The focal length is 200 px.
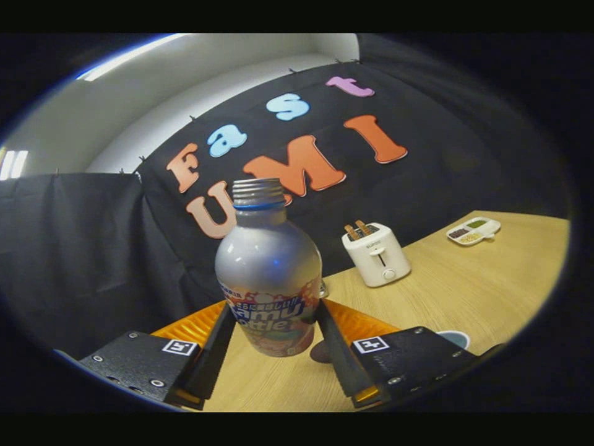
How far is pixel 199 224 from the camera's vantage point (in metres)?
1.071

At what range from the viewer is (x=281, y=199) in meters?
0.112

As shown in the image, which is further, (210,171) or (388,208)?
(210,171)

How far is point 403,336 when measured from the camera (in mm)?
76

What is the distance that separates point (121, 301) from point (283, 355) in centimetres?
113.8

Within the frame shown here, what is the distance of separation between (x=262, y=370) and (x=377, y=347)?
41.3cm

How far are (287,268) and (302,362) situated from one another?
0.367 metres

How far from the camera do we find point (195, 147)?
3.350ft

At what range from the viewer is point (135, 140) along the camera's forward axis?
1263 mm

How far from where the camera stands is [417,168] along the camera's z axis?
27.72 inches

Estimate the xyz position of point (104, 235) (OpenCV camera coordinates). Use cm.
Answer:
(-111.1, 7.0, 78.0)

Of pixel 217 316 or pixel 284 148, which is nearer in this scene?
pixel 217 316

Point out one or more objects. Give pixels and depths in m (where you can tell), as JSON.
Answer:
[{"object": "white toaster", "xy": [376, 254], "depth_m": 0.439}, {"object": "small white divided dish", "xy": [473, 230]}, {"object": "blue-rimmed cup", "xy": [454, 337]}, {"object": "silver bottle", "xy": [268, 272], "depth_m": 0.100}, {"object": "wooden table", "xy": [455, 291]}]

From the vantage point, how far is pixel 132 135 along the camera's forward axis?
1.269 m

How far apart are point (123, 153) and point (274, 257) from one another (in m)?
2.169

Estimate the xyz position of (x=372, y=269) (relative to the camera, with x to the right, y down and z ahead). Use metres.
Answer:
(0.186, 0.126, 0.456)

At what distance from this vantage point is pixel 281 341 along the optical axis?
120 millimetres

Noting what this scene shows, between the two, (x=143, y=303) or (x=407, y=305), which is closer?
(x=407, y=305)
